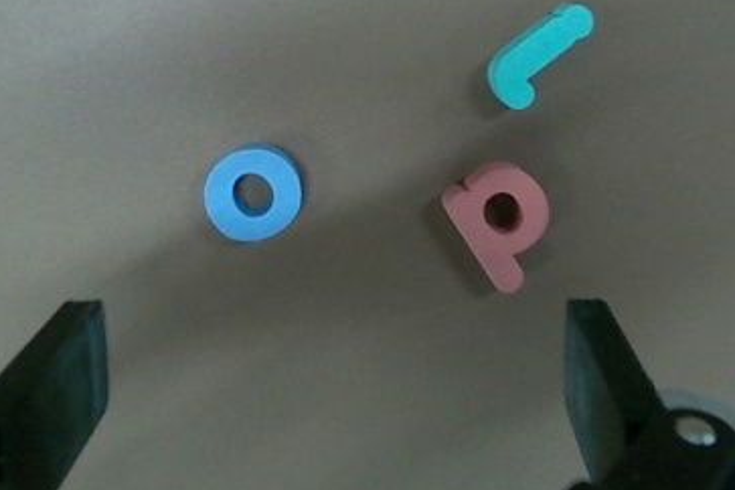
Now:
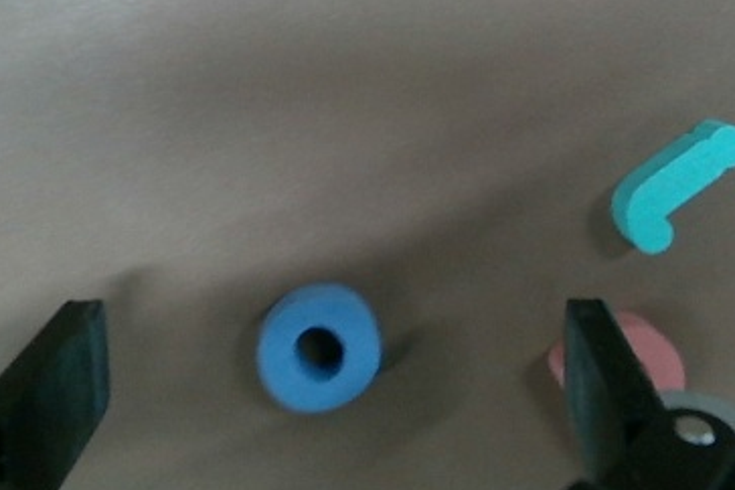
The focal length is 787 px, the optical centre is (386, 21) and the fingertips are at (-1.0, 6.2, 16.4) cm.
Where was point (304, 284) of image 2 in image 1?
[239, 144]
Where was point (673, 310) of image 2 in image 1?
[538, 156]
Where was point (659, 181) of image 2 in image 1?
[522, 51]
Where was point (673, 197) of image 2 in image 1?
[533, 64]
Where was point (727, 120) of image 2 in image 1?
[577, 1]
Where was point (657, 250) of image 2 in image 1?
[522, 106]
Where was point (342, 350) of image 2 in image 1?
[271, 191]
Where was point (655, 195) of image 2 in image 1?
[519, 63]
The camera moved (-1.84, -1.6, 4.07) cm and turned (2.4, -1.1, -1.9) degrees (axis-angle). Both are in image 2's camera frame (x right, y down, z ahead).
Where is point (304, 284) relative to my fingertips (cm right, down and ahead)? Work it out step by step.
Match in image 1: (239, 144)
Lens distortion: small
Without the rotation = (239, 144) rotated by (-2.4, 1.1, 1.9) degrees = (249, 173)
Shift in y = 173 - 284 = -111 px
Pixels from centre = 173 - 21 = 152 px
Depth = (focal length * move down - pixels from centre * move ahead) / shift = (787 * (-1.6) - 152 * 4.07) / (-111) = (-1259.2 - 618.64) / (-111) = -1877.84 / (-111) = 16.9 cm
Right of the camera = (x - centre x) * depth / focal length = (304 - 386) * 16.9 / 787 = -1.8 cm
Down from the camera = (y - centre y) * depth / focal length = (284 - 21) * 16.9 / 787 = 5.6 cm
Offset = (right, down, depth) - fingertips = (-1.8, 5.6, 16.9) - (-1.0, 6.2, 16.4) = (-0.8, -0.6, 0.5) cm
If I closed now, would that point be between the fingertips? maybe
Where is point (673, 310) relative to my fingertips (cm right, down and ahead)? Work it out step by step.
Match in image 1: (538, 156)
Lens distortion: small
Without the rotation = (538, 156) rotated by (-2.4, 1.1, 1.9) degrees = (550, 196)
Shift in x = 550 - 673 = -123 px
Pixels from centre = 550 - 386 = 164 px
Depth = (focal length * move right - pixels from centre * move ahead) / shift = (787 * (-1.84) - 164 * 4.07) / (-123) = (-1448.08 - 667.48) / (-123) = -2115.56 / (-123) = 17.2 cm
Right of the camera = (x - centre x) * depth / focal length = (673 - 386) * 17.2 / 787 = 6.3 cm
Down from the camera = (y - centre y) * depth / focal length = (310 - 21) * 17.2 / 787 = 6.3 cm
Offset = (right, down, depth) - fingertips = (6.3, 6.3, 17.2) - (-1.0, 6.2, 16.4) = (7.3, 0.1, 0.8) cm
If I closed now, would that point be between the fingertips? no
